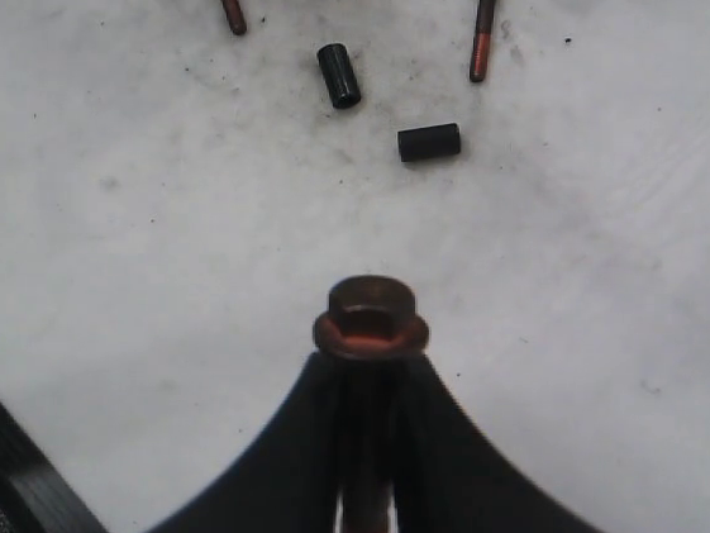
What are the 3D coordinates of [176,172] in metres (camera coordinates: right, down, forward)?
(-0.105, -0.055, 0.366)

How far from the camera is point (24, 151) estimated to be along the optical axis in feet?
1.230

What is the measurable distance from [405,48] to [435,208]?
0.101 metres

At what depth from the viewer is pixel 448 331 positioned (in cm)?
34.0

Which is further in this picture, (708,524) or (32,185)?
(32,185)

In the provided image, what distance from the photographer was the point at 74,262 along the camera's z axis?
1.186ft

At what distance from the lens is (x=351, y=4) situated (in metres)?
0.375

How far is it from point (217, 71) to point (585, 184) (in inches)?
8.95

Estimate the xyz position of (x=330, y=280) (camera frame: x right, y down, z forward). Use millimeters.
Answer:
(-13, 8, 349)

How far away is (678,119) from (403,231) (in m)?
0.171

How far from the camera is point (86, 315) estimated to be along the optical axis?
14.01 inches

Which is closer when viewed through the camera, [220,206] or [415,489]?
[415,489]

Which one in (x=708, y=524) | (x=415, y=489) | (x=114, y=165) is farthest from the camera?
(x=114, y=165)

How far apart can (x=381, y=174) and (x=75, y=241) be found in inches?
7.08

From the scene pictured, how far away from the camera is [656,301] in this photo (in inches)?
13.16

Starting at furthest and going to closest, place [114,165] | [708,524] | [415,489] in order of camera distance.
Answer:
[114,165]
[708,524]
[415,489]

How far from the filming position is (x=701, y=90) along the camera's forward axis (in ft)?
1.150

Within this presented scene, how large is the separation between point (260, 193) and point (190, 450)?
5.67 inches

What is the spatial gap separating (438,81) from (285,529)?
0.332 m

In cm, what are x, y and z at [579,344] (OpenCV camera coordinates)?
(12.0, 4.2, 33.4)

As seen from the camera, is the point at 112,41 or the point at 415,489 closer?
the point at 415,489

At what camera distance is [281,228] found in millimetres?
356

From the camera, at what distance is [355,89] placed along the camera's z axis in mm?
353
